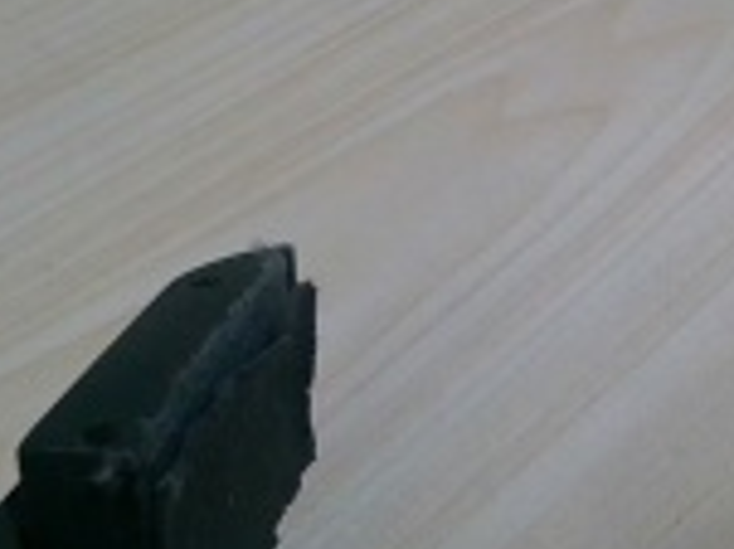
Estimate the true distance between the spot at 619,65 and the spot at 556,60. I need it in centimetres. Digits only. 1.4
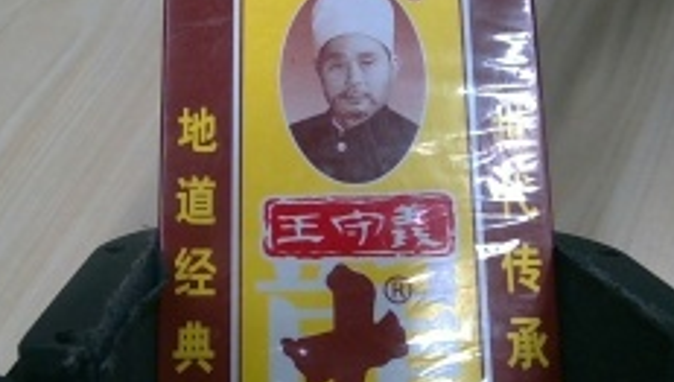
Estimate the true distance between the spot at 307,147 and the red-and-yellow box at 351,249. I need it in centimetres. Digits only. 1.5
